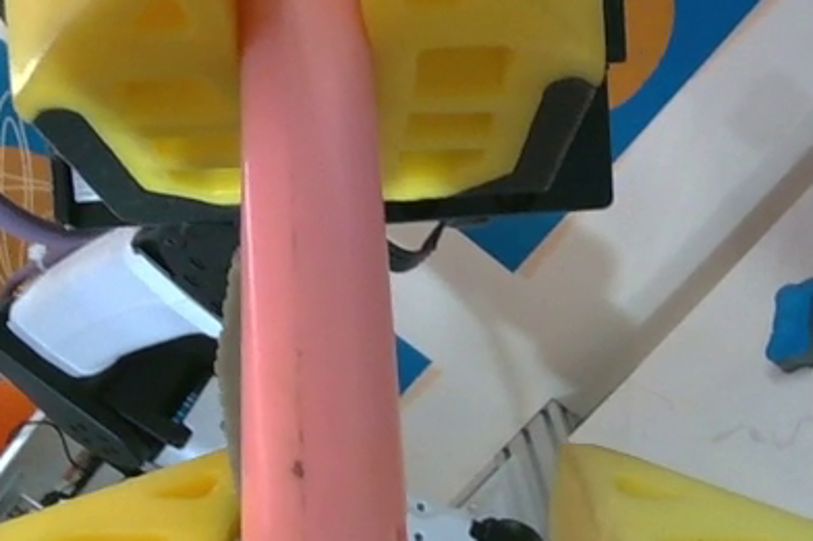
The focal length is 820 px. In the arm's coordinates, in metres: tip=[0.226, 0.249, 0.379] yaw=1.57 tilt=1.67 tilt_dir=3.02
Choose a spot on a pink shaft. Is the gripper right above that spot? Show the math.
Pink shaft: at (324, 490)
Going straight down, the gripper lands: below the picture
Error right in the picture ≈ 0.011 m
Error up in the picture ≈ -0.027 m (measured parallel to the ground, though from here the point appears above the landing spot)
Picture right, in the arm's axes = (cos(yaw), sin(yaw)) = (cos(1.57), sin(1.57)) = (0.001, 1.000)
Picture up, in the arm's axes = (-sin(yaw), cos(yaw)) = (-1.000, 0.001)
Move = error right · picture right + error up · picture up = 0.011 · (0.001, 1.000) + (-0.027) · (-1.000, 0.001) = (0.027, 0.011) m
Goal = tip + move = (0.226, 0.249) + (0.027, 0.011) = (0.253, 0.260) m
Distance to move = √(0.027² + 0.011²) = 0.029 m
Lined up (within 0.02 m)? 0.029 ≥ 0.02, so no
